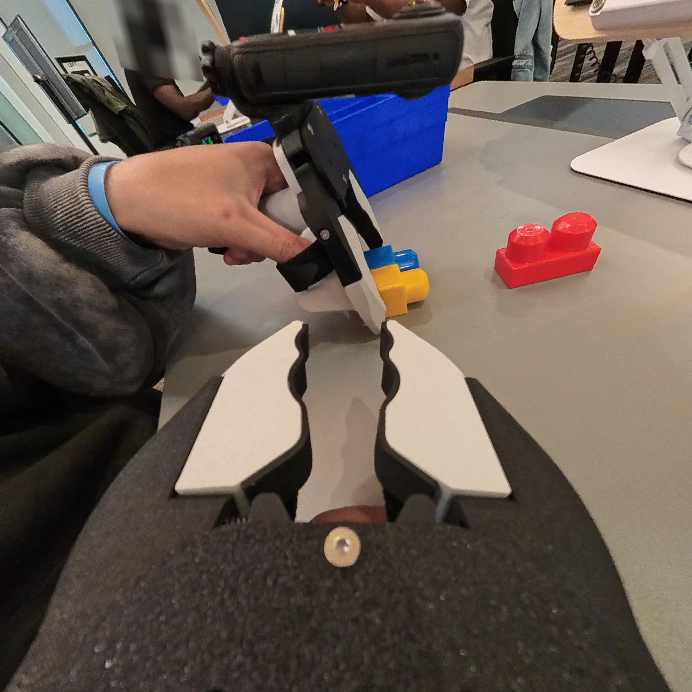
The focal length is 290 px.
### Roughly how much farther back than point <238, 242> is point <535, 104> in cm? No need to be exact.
32 centimetres

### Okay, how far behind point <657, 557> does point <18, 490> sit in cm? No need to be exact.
7 centimetres

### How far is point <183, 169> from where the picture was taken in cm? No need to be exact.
18 centimetres

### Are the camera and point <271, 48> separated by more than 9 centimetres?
Yes

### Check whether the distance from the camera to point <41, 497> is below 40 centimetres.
Yes

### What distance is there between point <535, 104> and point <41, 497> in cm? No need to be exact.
81 centimetres

